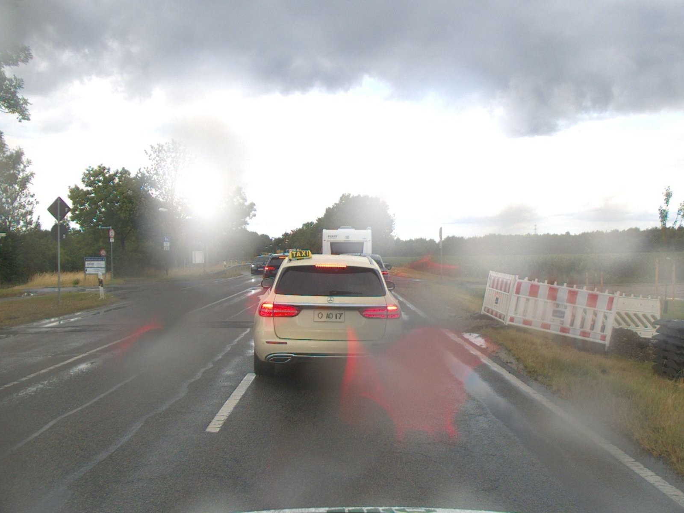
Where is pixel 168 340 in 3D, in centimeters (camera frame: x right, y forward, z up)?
(-309, 1231, -143)

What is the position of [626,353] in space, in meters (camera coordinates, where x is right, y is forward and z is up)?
(5.29, 12.82, -1.72)

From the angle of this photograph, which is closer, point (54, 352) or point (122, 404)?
point (122, 404)

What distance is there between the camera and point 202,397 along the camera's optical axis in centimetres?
740

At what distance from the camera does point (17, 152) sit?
29424 millimetres

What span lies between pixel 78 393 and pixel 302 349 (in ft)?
8.23

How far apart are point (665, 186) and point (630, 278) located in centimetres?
2697

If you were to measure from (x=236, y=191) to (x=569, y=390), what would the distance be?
2877 inches

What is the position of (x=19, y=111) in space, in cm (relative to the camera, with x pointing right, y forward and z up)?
(-1131, 2427, 485)

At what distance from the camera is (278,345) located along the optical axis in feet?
24.6

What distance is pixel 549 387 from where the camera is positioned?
26.4 ft

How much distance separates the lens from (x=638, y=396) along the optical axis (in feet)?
23.2

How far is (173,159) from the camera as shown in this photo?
207 feet

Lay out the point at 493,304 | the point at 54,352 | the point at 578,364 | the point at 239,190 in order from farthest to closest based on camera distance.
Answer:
the point at 239,190 → the point at 493,304 → the point at 54,352 → the point at 578,364

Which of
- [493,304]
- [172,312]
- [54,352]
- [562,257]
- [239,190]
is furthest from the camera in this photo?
[239,190]

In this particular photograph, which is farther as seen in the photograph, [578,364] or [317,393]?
[578,364]

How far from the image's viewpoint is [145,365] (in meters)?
9.52

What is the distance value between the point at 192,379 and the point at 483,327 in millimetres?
7971

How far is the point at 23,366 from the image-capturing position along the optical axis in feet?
31.4

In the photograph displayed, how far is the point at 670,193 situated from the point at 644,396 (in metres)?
16.2

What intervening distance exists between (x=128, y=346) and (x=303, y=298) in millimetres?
5273

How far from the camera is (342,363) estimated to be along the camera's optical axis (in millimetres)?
7520
